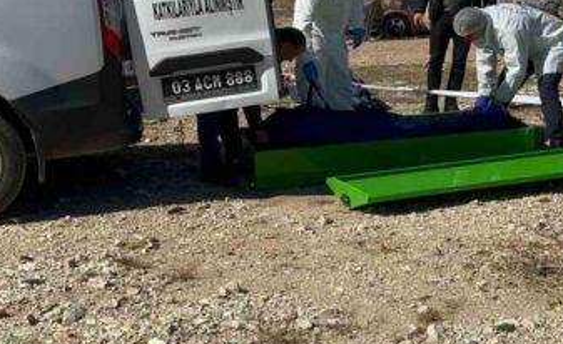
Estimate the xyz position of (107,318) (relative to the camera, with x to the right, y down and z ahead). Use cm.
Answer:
(-77, 65, 452)

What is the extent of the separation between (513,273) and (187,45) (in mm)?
2595

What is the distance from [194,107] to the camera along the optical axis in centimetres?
631

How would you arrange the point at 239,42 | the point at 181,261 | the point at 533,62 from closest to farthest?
the point at 181,261, the point at 239,42, the point at 533,62

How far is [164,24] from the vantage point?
243 inches

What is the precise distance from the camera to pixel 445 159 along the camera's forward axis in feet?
23.1

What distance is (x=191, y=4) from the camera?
615cm

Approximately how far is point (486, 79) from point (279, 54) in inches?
65.8

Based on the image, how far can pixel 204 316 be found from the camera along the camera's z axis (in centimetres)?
447

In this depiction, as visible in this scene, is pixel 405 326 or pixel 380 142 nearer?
pixel 405 326

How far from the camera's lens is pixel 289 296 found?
4689 mm

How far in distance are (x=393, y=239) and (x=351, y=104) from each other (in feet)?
7.41

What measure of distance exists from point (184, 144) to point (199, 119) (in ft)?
5.24

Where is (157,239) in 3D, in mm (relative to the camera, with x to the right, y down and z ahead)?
(-695, 380, 5686)

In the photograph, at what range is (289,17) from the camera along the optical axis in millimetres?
23801

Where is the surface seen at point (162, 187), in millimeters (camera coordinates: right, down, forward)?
(-815, 105, 6911)

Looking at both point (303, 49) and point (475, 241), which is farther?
point (303, 49)

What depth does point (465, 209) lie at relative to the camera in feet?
19.7

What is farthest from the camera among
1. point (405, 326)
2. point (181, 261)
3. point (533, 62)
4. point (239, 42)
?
point (533, 62)

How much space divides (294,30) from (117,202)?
172 cm

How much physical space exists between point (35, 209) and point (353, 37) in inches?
115

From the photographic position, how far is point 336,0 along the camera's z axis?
735 cm

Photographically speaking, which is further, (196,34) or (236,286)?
(196,34)
